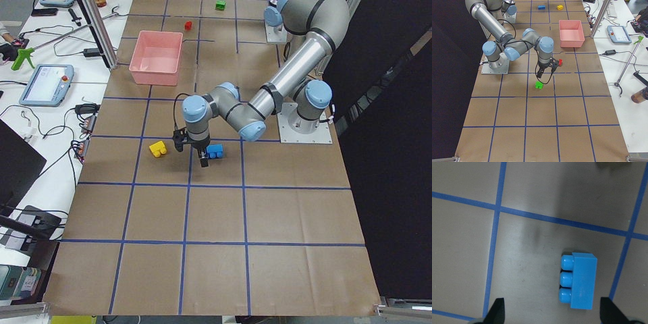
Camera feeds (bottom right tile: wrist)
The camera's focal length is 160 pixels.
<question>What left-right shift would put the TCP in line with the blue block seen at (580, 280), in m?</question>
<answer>right 0.051</answer>
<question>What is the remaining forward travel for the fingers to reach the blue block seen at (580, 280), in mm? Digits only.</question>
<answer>90</answer>
